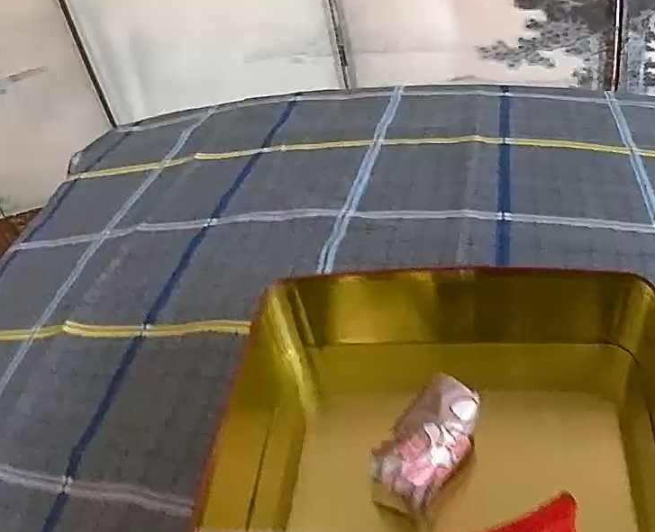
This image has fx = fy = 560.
How far is pixel (157, 164) to pixel (588, 239)?
[A] 8.9 centimetres [B] 18.6 centimetres [C] 81.2 centimetres [D] 38.8 centimetres
[D]

Check which of pixel (641, 266) and pixel (603, 116) is farther from the camera.
[A] pixel (641, 266) [B] pixel (603, 116)
[B]

Let me check the distance from pixel (627, 527) to pixel (641, 266).
[A] 9.3 centimetres [B] 30.1 centimetres [C] 54.2 centimetres [D] 16.7 centimetres
[D]

Tell me the distance from the camera to pixel (157, 164).
[A] 51.9 centimetres [B] 24.5 centimetres
[A]

Which of pixel (433, 181) and pixel (627, 527) is at the greater distance from the camera?
[A] pixel (627, 527) [B] pixel (433, 181)
[B]

Quick one: depth of pixel (588, 239)?
[A] 6.6 centimetres [B] 14.5 centimetres [C] 31.5 centimetres
[C]

